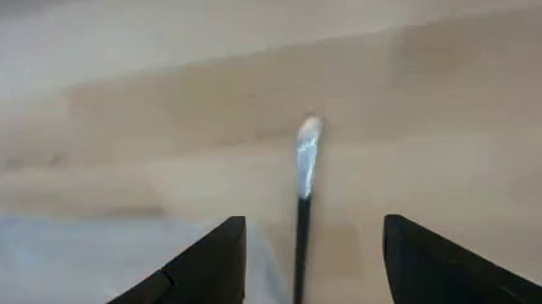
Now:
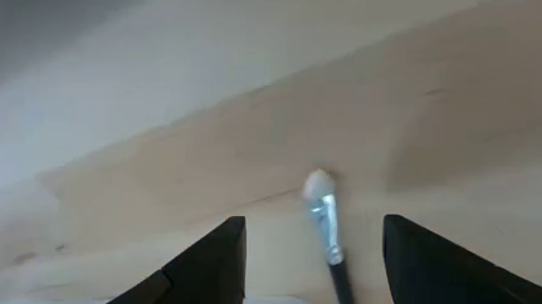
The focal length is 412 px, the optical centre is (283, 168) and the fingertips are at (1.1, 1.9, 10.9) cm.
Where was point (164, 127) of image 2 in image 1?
[181, 66]
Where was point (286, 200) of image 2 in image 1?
[279, 138]
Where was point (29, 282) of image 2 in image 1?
[20, 189]
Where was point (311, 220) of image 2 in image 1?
[295, 157]
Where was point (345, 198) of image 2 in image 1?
[326, 141]
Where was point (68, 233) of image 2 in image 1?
[73, 144]
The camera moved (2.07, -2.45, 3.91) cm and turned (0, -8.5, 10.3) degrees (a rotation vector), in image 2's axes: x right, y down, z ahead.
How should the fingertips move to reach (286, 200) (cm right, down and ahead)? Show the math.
Match in image 1: (279, 138)
Lens distortion: small
Corrected for the turn = (279, 138) rotated by (0, 8.5, -10.3) degrees = (335, 133)
Shift in y = 133 − 200 = -67 px
Pixels from centre = 133 − 168 = -35 px
Depth = (focal length × move down − pixels from centre × move ahead) ÷ shift = (412 × (-2.45) − (-35) × 3.91) ÷ (-67) = (-1009.4 − (-136.85)) ÷ (-67) = -872.55 ÷ (-67) = 13.0 cm
Right of the camera = (x − centre x) × depth ÷ focal length = (286 − 283) × 13.0 ÷ 412 = 0.1 cm
Down from the camera = (y − centre y) × depth ÷ focal length = (200 − 168) × 13.0 ÷ 412 = 1.0 cm
Offset = (right, down, depth) − fingertips = (0.1, 1.0, 13.0) − (1.1, 1.9, 10.9) = (-1.0, -0.9, 2.1) cm
Between the fingers? no
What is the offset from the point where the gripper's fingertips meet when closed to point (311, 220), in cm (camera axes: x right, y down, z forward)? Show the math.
Match in image 1: (295, 157)
Lens distortion: small
Corrected for the turn = (295, 157) rotated by (0, 8.5, -10.3) degrees = (354, 149)
Shift in y = 149 − 220 = -71 px
Pixels from centre = 149 − 168 = -19 px
Depth = (focal length × move down − pixels from centre × move ahead) ÷ shift = (412 × (-2.45) − (-19) × 3.91) ÷ (-71) = (-1009.4 − (-74.29)) ÷ (-71) = -935.11 ÷ (-71) = 13.2 cm
Right of the camera = (x − centre x) × depth ÷ focal length = (311 − 283) × 13.2 ÷ 412 = 0.9 cm
Down from the camera = (y − centre y) × depth ÷ focal length = (220 − 168) × 13.2 ÷ 412 = 1.7 cm
Offset = (right, down, depth) − fingertips = (0.9, 1.7, 13.2) − (1.1, 1.9, 10.9) = (-0.2, -0.2, 2.3) cm
Between the fingers? no
